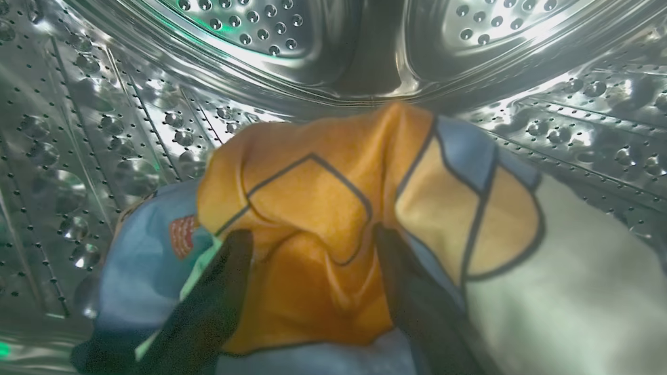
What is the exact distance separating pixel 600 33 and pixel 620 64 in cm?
2.5

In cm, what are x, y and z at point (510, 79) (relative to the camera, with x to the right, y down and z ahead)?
(13.6, -8.3, 25.6)

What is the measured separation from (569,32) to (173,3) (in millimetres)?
275

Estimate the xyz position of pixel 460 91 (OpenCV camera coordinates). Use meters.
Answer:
(0.104, -0.079, 0.272)

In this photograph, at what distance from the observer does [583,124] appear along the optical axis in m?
0.226

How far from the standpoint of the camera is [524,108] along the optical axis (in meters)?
0.255

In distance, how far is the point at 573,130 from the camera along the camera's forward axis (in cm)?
22.9

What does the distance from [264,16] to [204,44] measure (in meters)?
0.052

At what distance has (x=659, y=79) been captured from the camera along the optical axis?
19.8cm

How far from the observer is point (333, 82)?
0.880 ft

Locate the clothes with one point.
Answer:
(310, 177)

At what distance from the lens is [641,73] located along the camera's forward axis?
205 millimetres

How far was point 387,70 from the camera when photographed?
0.262 meters

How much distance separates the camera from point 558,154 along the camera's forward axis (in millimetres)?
232
